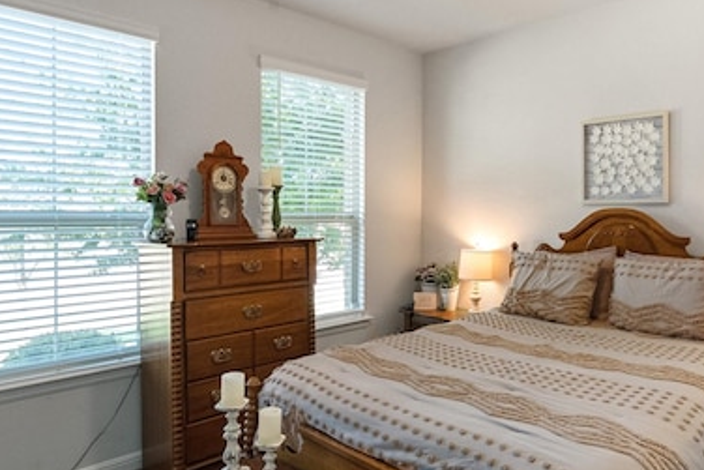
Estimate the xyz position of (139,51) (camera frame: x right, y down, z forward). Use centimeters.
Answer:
(-112, -99, 304)

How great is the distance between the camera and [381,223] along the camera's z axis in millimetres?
4168

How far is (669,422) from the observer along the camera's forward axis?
60.4 inches

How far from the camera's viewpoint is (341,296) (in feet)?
13.0

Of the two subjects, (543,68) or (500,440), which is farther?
(543,68)

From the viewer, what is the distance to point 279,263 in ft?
10.2

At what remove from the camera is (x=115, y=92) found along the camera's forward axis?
2.95 meters

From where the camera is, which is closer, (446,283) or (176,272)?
(176,272)

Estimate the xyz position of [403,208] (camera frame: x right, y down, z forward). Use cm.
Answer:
(43, -21, 432)

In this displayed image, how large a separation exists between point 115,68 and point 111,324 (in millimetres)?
1333

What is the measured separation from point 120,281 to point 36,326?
42 centimetres

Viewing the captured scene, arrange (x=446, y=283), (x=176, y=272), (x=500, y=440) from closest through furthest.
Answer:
1. (x=500, y=440)
2. (x=176, y=272)
3. (x=446, y=283)

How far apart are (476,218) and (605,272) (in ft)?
4.03

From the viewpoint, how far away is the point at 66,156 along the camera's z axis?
2.80 meters

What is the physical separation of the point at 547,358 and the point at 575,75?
210cm

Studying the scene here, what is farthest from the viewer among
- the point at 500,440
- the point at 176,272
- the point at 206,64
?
the point at 206,64

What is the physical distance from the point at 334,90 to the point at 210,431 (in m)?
2.35

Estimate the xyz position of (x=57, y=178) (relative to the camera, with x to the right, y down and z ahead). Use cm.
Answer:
(-140, -27, 278)

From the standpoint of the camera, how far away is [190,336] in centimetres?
275

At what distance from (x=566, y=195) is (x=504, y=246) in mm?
609

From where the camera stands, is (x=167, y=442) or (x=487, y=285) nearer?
(x=167, y=442)

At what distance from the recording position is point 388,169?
4207 millimetres

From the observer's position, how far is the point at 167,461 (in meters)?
2.74
